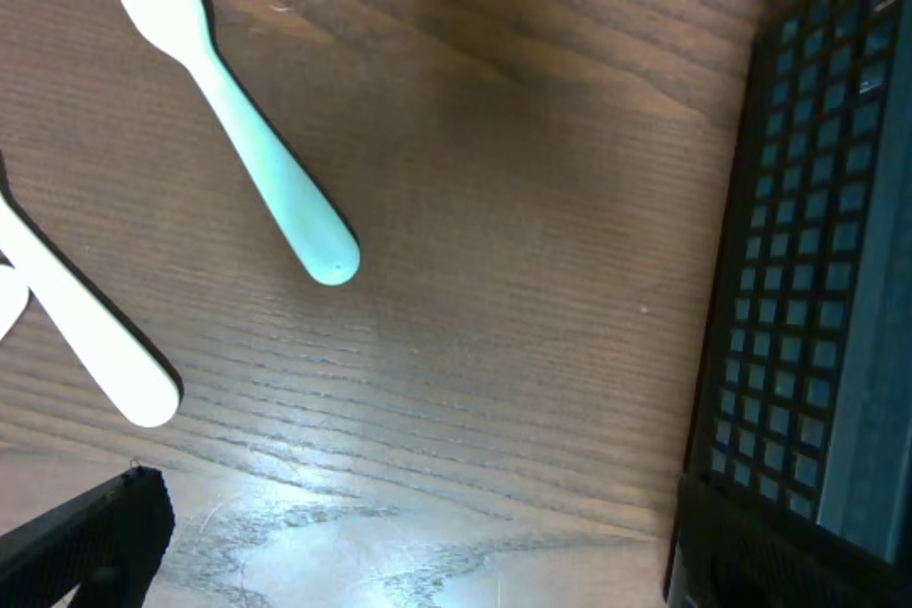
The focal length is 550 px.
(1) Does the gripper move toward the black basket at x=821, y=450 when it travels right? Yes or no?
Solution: yes
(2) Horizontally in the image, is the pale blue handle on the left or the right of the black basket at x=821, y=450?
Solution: left
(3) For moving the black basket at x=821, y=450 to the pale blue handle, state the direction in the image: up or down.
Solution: up
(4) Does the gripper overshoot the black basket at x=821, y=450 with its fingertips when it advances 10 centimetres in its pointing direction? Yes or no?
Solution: yes
